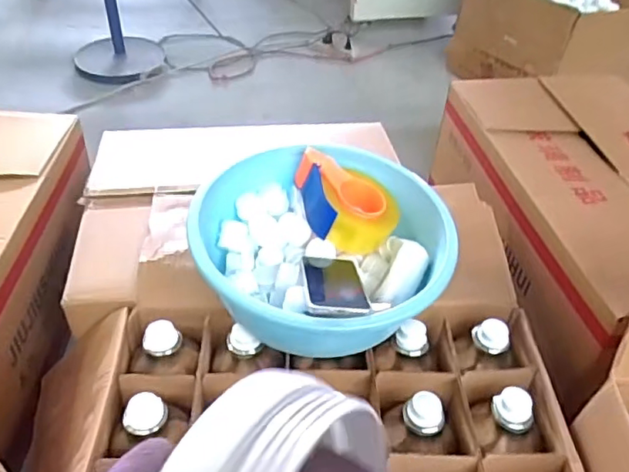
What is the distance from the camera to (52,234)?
0.929 m

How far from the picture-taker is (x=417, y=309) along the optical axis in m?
0.683

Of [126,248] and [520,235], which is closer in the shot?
[126,248]

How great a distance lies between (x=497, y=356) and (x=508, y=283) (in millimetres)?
119

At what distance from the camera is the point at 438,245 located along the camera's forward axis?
771 mm

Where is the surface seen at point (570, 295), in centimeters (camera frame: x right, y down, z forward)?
(38.5, 8.9, 86.0)

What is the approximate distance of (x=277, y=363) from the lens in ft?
2.638

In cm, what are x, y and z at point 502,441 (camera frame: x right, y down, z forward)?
(24.2, 26.5, 73.9)

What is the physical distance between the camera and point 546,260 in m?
0.914

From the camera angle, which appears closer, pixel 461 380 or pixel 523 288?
pixel 461 380

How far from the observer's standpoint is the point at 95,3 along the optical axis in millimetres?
2012

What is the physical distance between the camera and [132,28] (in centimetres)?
182.2

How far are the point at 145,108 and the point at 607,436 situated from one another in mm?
1400

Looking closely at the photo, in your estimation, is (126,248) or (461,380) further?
(126,248)

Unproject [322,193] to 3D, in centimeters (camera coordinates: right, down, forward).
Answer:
(1.1, -5.9, 80.3)

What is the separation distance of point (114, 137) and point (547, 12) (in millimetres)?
1171

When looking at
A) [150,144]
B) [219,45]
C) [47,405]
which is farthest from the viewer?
[219,45]

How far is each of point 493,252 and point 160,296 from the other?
511mm

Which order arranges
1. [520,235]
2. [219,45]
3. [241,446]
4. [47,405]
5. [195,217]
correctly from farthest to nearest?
1. [219,45]
2. [520,235]
3. [47,405]
4. [195,217]
5. [241,446]

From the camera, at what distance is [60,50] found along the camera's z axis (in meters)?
1.756

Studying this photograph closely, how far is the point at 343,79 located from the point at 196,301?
1.252m

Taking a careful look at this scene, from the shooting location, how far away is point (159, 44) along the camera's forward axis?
6.000ft

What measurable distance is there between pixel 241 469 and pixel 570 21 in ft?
5.325
